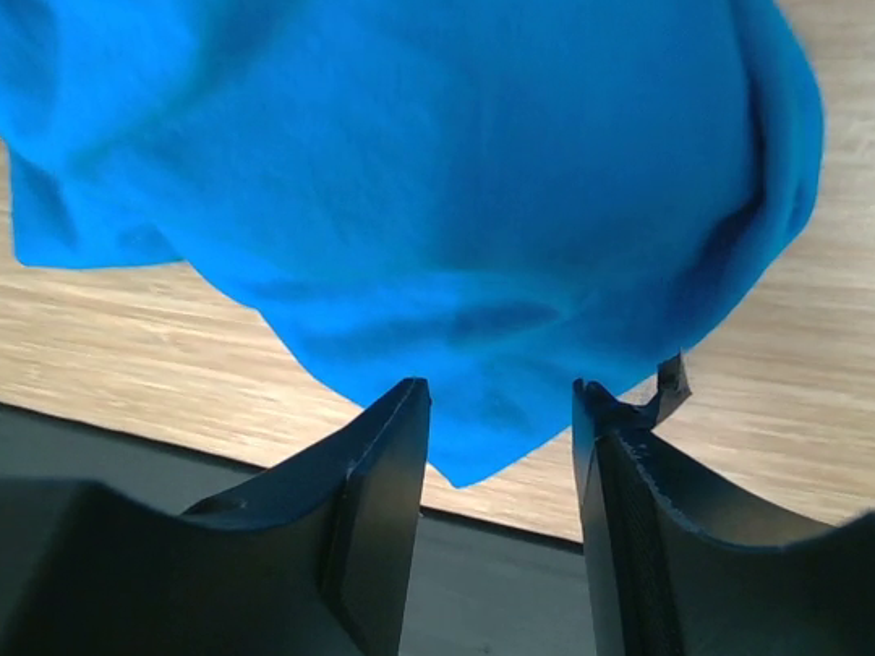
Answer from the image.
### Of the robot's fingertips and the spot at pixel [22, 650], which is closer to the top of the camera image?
the robot's fingertips

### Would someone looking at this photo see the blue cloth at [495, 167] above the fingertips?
yes

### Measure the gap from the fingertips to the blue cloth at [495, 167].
5.3 cm

